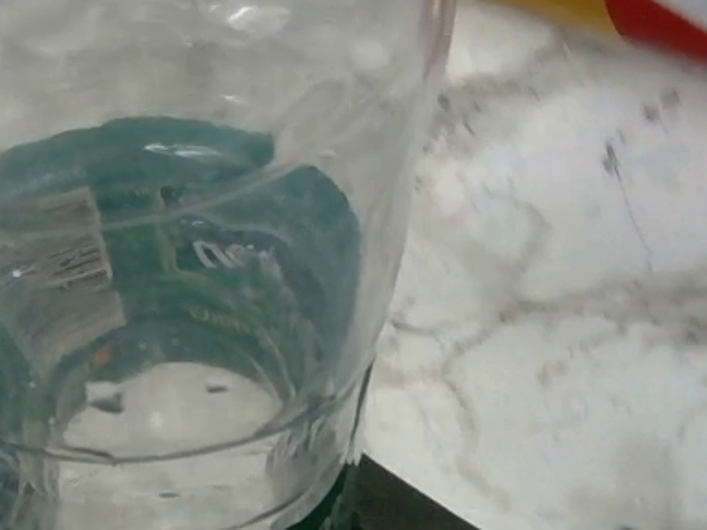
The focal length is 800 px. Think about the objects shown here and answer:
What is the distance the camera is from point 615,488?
0.950 feet

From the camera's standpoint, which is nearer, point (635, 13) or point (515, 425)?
point (635, 13)

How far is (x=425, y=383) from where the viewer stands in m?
0.303

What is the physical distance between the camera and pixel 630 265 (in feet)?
0.918

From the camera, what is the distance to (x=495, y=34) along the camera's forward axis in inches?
11.11

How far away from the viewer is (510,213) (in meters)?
0.288

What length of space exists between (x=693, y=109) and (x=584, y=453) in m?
0.117

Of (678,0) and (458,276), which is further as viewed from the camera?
(458,276)

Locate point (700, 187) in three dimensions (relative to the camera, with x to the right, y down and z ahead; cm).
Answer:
(10.5, -2.3, 27.1)

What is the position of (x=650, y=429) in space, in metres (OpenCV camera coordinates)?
(0.097, 0.055, 0.284)

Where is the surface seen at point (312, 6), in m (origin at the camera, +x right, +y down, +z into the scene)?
(-0.016, -0.093, 0.296)

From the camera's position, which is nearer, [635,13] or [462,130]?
[635,13]

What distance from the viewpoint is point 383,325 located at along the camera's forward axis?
0.308m

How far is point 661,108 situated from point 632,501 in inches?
5.12

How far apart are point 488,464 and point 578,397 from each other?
0.132 feet

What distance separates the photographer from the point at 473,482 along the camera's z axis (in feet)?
0.995

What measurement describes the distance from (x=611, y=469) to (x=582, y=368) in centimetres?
3.6

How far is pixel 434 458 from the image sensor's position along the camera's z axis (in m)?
0.305

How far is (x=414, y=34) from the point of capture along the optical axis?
0.950 ft

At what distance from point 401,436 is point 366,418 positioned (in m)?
0.015
